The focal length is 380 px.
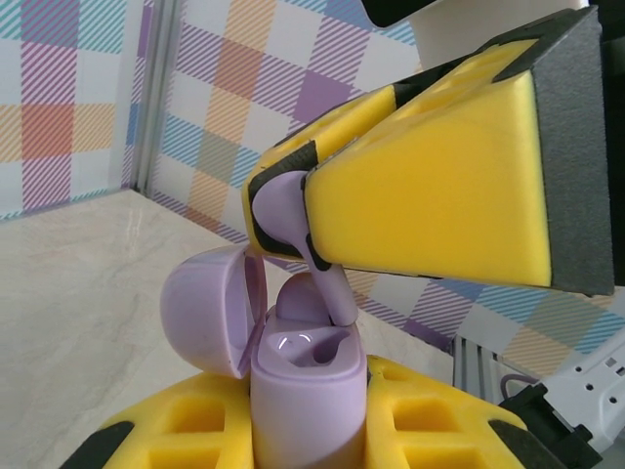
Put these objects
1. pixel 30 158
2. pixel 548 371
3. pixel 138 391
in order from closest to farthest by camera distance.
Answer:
pixel 138 391 → pixel 30 158 → pixel 548 371

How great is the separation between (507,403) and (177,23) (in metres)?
0.798

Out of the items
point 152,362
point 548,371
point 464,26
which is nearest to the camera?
point 464,26

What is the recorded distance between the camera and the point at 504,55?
0.075 m

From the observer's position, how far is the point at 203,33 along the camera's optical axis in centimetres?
71.9

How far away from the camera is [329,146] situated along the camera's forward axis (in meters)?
0.091

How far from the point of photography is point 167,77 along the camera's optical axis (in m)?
0.763

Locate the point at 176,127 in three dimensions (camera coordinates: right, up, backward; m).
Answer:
(-0.275, 0.228, -0.804)

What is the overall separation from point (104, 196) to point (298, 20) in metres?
0.488

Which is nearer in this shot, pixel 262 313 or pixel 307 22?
pixel 262 313

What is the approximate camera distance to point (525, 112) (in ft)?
0.187

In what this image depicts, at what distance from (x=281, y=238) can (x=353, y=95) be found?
636mm

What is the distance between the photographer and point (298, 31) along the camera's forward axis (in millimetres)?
658

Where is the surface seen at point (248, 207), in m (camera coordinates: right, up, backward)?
(-0.012, 0.006, -0.077)

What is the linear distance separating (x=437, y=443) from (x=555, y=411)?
38.9 cm

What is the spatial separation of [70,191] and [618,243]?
809 mm

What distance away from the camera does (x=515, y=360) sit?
69.3cm

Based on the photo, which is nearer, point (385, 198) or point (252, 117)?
point (385, 198)

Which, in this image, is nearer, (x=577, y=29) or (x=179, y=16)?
(x=577, y=29)

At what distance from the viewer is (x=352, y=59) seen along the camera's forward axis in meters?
0.640

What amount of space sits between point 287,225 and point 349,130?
38 mm

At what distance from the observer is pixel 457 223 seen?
6.0 centimetres

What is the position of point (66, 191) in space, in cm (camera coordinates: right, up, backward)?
(-44.1, 8.2, -69.9)
